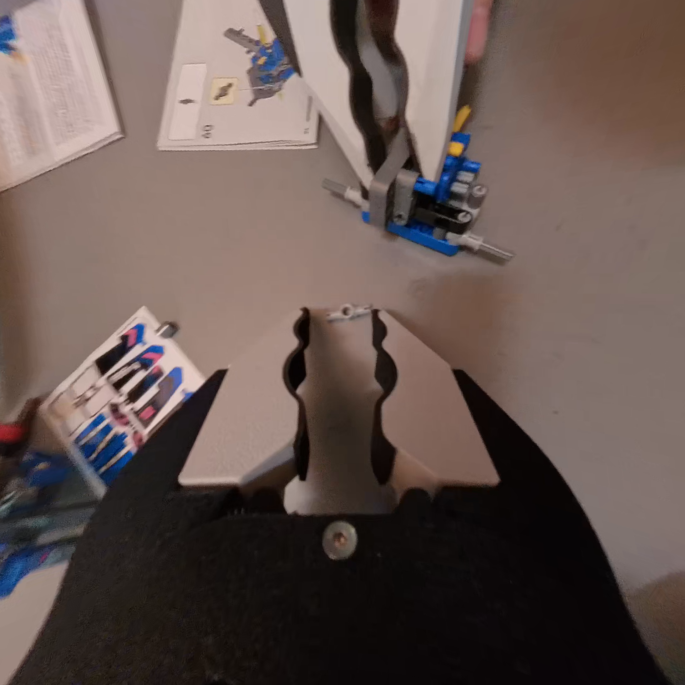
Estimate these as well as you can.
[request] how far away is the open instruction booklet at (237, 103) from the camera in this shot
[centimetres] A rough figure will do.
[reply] 18cm
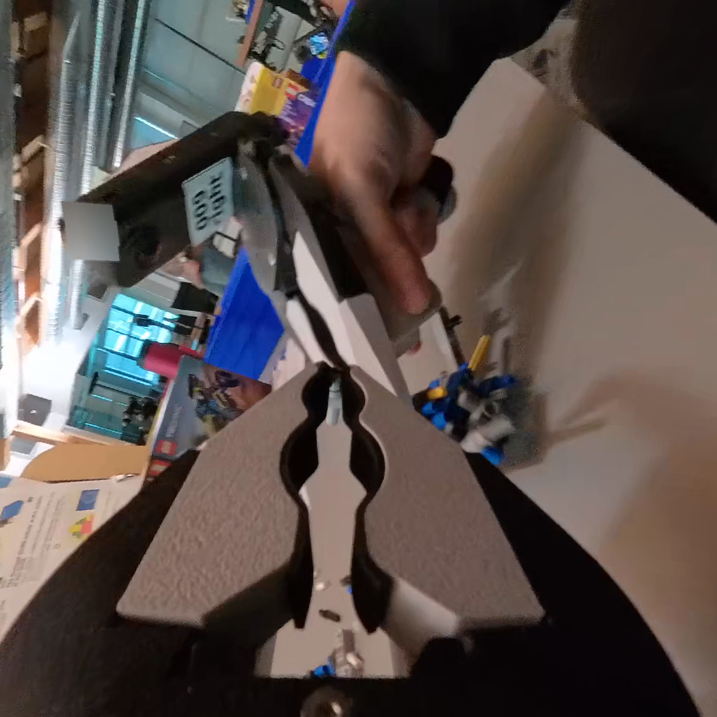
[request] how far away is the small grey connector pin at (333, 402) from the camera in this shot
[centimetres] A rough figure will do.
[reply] 14cm
